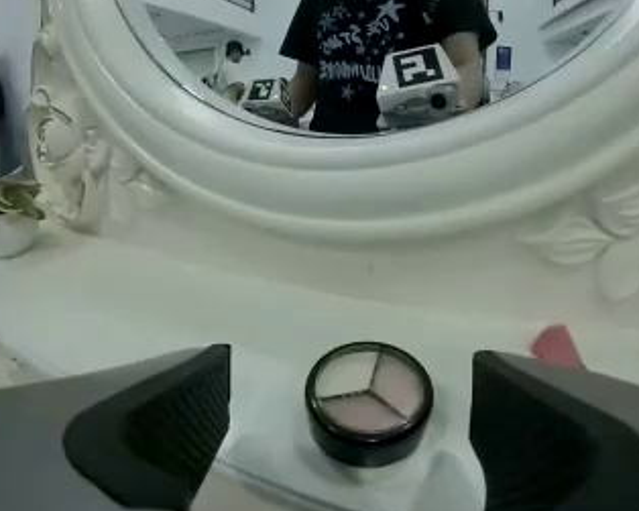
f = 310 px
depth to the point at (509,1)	3054 mm
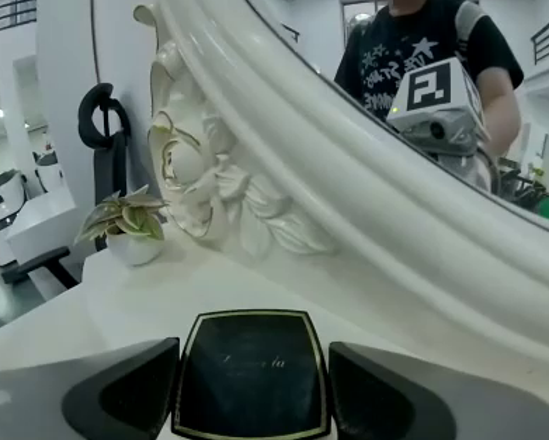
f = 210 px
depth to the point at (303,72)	97 mm
